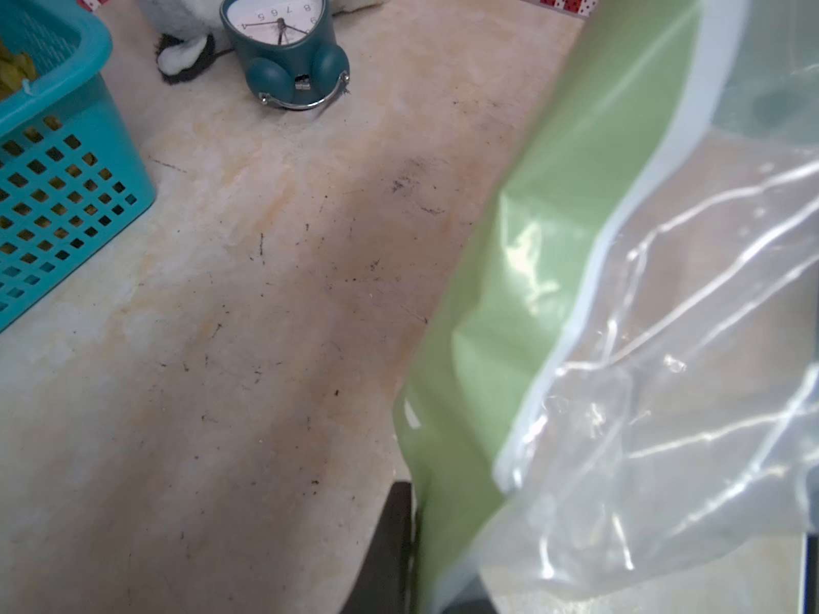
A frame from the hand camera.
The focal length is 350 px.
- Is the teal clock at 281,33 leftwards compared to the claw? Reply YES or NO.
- YES
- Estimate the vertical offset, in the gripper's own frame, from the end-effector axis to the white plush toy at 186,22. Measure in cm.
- For the arm to point straight at the white plush toy at 186,22, its up/down shift in the tool frame is 15.6 centimeters up.
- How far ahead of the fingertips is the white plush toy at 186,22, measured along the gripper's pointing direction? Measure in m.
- Counting only the direction the gripper points, the white plush toy at 186,22 is ahead of the jaw tips by 0.302 meters.
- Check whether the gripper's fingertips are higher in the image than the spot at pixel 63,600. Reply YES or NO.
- YES.
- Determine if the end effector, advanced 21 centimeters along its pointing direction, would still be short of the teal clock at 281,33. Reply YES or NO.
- YES
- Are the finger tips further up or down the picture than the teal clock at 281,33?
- In the picture, the finger tips appear further down.
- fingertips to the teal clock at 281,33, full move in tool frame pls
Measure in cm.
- Using the gripper's own axes, the move from the fingertips to the teal clock at 281,33 is 10.6 centimeters to the left, 14.4 centimeters up and 27.4 centimeters forward.
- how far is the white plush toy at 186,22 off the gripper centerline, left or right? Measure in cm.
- To be in line with the white plush toy at 186,22, the fingertips should slide 19.6 centimeters to the left.
